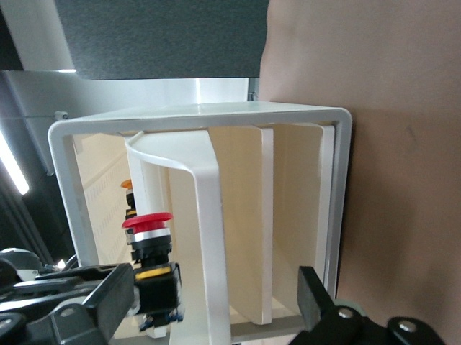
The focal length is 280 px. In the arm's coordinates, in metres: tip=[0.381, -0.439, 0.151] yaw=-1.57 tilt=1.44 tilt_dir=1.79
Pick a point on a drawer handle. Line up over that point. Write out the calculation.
Drawer handle: at (204, 215)
Going straight down, the gripper lands at: (451, 255)
Error right in the image ≈ -0.039 m
Error up in the image ≈ 0.025 m
Image right, in the arm's axes = (cos(yaw), sin(yaw)) = (cos(-1.57), sin(-1.57)) = (0.001, -1.000)
Image up, in the arm's axes = (-sin(yaw), cos(yaw)) = (1.000, 0.001)
Move = error right * image right + error up * image up = -0.039 * (0.001, -1.000) + 0.025 * (1.000, 0.001) = (0.025, 0.039) m
New position = tip + move = (0.381, -0.439) + (0.025, 0.039) = (0.406, -0.400) m
Length of the move = sqrt(0.025^2 + 0.039^2) = 0.046 m
Lined up before the move (within 0.02 m)? 0.046 >= 0.02, so no
